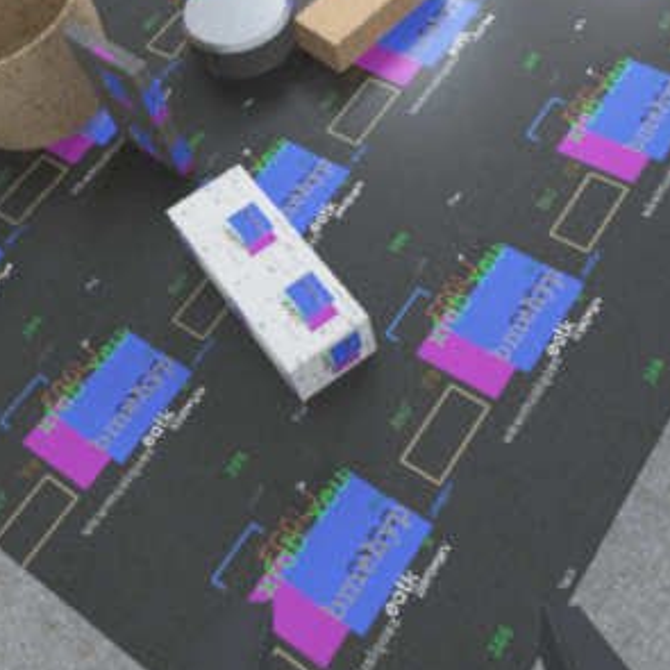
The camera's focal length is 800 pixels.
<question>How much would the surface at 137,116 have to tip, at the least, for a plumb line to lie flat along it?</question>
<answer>approx. 0°</answer>
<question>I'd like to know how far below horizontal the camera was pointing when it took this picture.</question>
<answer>approx. 63°</answer>
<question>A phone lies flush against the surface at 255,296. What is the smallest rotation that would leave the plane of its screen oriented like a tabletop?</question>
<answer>approx. 0°</answer>
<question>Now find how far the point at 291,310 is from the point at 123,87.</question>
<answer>approx. 7.4 inches</answer>
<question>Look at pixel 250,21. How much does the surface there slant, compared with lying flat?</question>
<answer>approx. 0°</answer>
